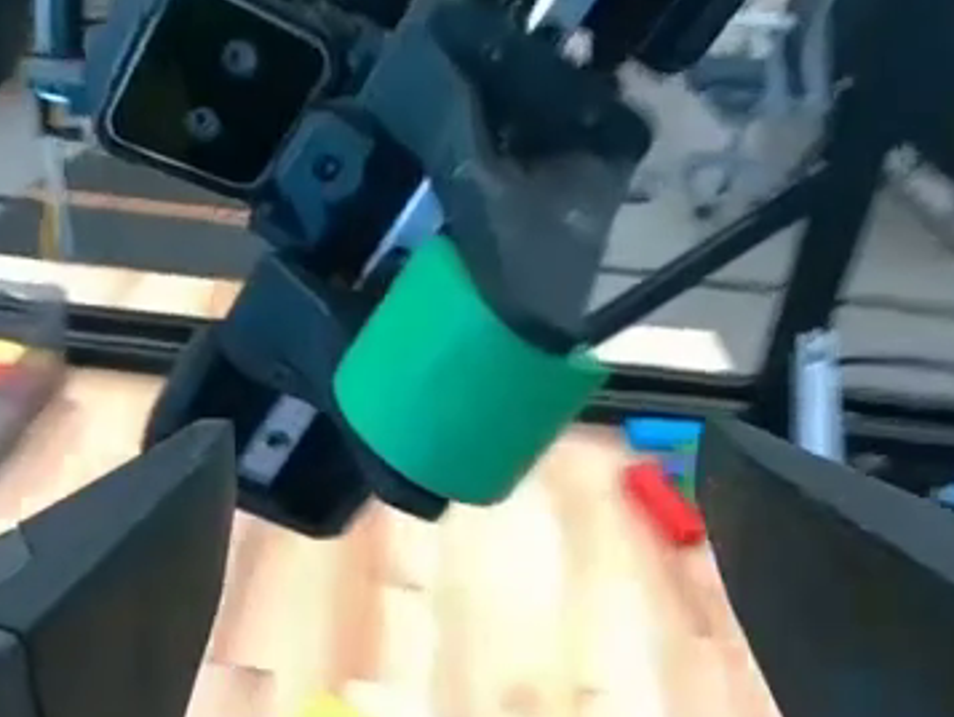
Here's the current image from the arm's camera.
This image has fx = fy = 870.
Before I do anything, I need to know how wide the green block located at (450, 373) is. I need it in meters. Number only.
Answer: 0.036
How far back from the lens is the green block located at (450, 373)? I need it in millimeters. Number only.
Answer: 133
